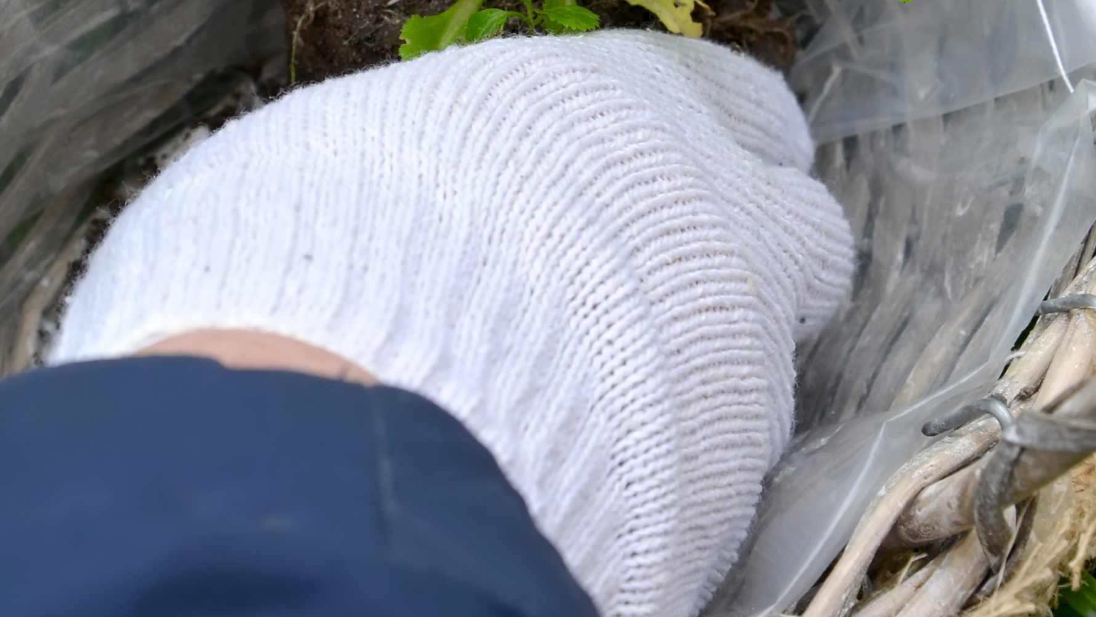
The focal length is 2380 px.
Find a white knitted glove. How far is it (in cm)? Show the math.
Position in the image: (524, 281)
Opposite edges: (158, 181), (789, 353)
Apparent size = √((789 - 158)² + (353 - 181)²) = 654 px
Real size ≈ 8.4 cm
Depth = focal length × real size / apparent size = 2380 × 8.4 / 654 = 30.6 cm
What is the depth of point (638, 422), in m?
0.30
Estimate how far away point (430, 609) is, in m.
0.23
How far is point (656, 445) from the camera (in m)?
0.30
